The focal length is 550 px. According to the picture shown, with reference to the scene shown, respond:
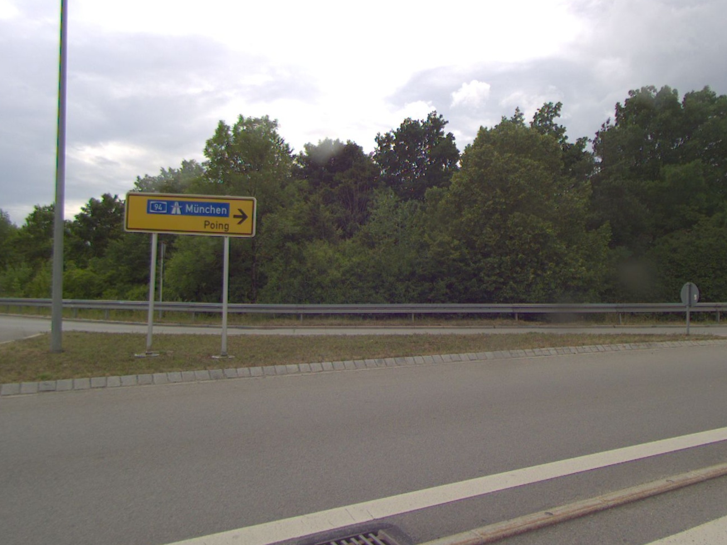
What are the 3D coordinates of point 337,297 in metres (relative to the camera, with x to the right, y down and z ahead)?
(-0.95, 0.91, 20.73)

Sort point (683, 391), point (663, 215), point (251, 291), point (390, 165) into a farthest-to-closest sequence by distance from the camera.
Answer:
point (390, 165) > point (663, 215) > point (251, 291) > point (683, 391)

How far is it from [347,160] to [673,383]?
41089mm

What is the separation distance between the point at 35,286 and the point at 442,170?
27.0 m

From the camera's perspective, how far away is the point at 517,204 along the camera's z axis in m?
23.6

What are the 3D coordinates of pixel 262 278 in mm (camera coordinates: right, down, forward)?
(-4729, 255, 25918)

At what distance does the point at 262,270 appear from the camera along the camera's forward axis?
2523cm

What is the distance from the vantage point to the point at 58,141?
9.71 m

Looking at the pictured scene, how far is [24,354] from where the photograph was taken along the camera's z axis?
9.03m

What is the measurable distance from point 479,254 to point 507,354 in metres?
13.3

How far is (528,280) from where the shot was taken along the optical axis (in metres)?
21.3

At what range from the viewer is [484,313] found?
2139cm

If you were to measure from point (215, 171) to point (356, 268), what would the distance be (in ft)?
27.2

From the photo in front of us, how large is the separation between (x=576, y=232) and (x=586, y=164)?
817 cm

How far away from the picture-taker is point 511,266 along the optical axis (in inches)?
851

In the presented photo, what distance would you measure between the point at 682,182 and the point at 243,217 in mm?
28974

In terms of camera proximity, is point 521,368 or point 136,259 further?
point 136,259

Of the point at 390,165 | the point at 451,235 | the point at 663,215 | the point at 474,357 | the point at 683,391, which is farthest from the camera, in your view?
the point at 390,165

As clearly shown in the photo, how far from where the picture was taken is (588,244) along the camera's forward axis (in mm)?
22812

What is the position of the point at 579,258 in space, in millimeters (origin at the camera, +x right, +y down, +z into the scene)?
(8946, -545, 22406)

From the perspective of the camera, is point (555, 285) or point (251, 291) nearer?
point (555, 285)

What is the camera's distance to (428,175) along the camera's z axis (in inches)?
1623

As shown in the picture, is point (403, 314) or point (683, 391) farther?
point (403, 314)
